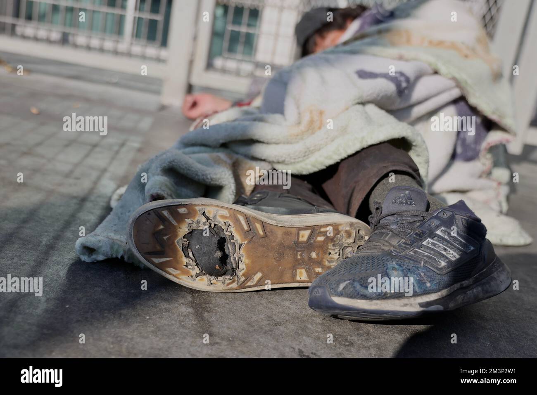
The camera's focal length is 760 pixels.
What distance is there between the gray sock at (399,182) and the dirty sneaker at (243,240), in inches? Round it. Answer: approx. 9in
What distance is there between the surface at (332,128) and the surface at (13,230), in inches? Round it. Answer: approx. 18in
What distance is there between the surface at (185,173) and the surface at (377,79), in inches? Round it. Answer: approx. 13in
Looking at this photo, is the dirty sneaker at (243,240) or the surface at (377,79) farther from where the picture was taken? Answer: the surface at (377,79)
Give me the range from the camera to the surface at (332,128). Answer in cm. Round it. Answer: approx. 107cm
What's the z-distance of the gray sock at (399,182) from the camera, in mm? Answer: approx. 976mm
